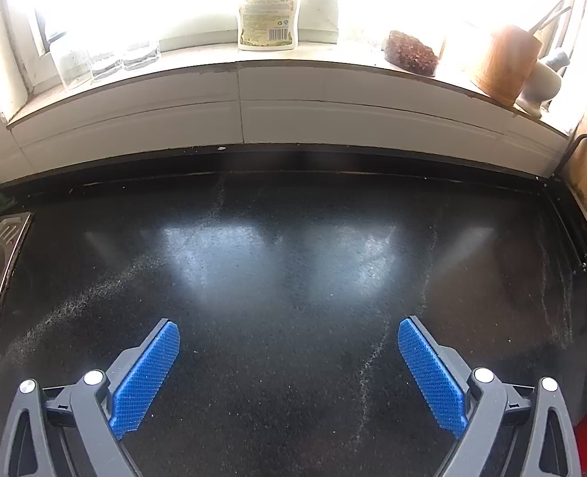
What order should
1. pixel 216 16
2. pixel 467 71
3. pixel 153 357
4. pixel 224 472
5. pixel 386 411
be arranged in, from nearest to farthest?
pixel 153 357 < pixel 224 472 < pixel 386 411 < pixel 216 16 < pixel 467 71

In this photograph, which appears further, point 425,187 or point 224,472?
point 425,187

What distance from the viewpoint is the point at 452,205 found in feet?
1.324

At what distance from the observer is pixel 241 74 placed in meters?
0.294

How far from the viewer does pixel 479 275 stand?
0.331m

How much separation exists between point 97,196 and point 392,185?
0.494 m

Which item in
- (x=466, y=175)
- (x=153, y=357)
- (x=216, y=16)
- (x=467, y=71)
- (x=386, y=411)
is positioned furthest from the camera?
(x=466, y=175)

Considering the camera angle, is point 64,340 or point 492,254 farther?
point 492,254

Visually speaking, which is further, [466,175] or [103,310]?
[466,175]

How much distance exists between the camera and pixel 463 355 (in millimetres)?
267

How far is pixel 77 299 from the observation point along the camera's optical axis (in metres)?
0.274

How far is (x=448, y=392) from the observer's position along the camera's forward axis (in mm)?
65

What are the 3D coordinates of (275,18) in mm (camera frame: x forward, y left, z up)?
(257, 20, 273)

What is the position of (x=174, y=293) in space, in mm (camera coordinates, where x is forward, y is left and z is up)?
(295, 140, -64)

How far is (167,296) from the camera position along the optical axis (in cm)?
29.2

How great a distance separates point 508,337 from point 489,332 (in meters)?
0.042

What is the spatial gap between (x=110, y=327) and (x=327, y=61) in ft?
1.382

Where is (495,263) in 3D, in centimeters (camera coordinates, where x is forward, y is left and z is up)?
(34.5, -32.0, -3.8)

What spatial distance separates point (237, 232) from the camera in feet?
1.138

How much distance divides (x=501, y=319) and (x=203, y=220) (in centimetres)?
44.5

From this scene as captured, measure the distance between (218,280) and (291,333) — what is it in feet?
0.342

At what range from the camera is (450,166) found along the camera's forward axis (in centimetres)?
41.3

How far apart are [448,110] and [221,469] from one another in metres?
0.544
